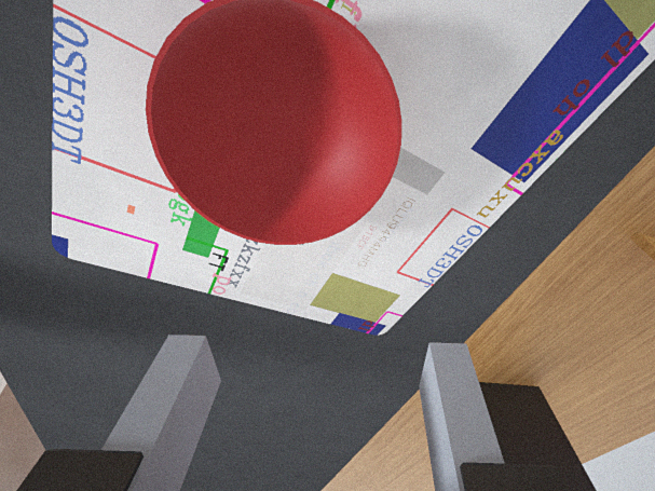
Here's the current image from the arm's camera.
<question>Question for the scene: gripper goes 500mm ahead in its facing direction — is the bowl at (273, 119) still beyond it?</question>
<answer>Nope</answer>
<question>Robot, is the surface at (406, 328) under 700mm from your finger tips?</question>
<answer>Yep</answer>
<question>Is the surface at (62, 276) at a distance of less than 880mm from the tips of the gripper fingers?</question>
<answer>Yep</answer>
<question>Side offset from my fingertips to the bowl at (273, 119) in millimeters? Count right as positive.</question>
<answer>-54</answer>
